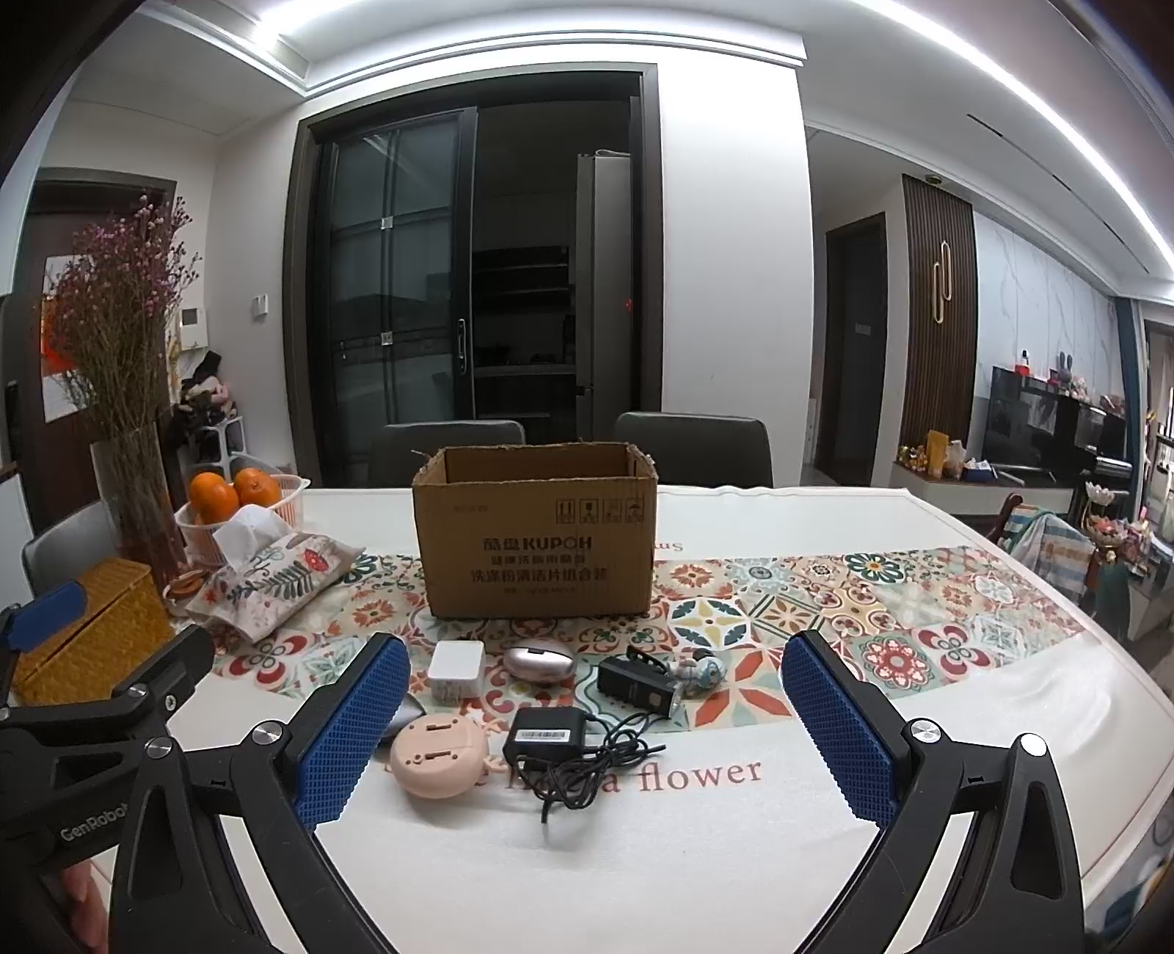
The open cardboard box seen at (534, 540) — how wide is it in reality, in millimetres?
roughly 224 mm
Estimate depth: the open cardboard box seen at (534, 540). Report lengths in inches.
Roughly 16.2 in from the viewpoint.
